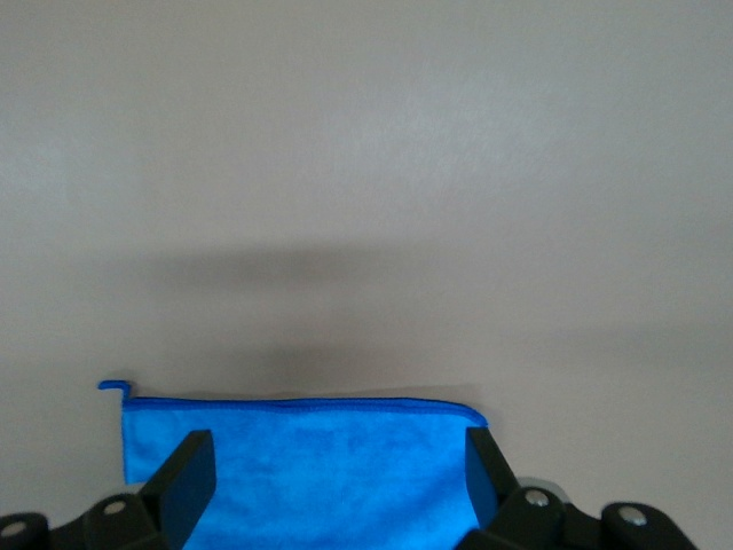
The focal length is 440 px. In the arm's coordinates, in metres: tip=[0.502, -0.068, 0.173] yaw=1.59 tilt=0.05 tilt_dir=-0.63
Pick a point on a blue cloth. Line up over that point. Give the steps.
Blue cloth: at (309, 470)
Spot straight below the gripper: (360, 318)
Error right in the image ≈ -0.043 m
Error up in the image ≈ -0.128 m
Image right, in the arm's axes = (cos(yaw), sin(yaw)) = (cos(1.59), sin(1.59)) = (-0.019, 1.000)
Image up, in the arm's axes = (-sin(yaw), cos(yaw)) = (-1.000, -0.019)
Move = error right × image right + error up × image up = -0.043 × (-0.019, 1.000) + (-0.128) × (-1.000, -0.019) = (0.129, -0.041) m
New position = tip + move = (0.502, -0.068) + (0.129, -0.041) = (0.631, -0.109) m
Length of the move = √(0.129² + (-0.041)²) = 0.135 m
Lined up already (within 0.02 m)? 0.135 ≥ 0.02, so no
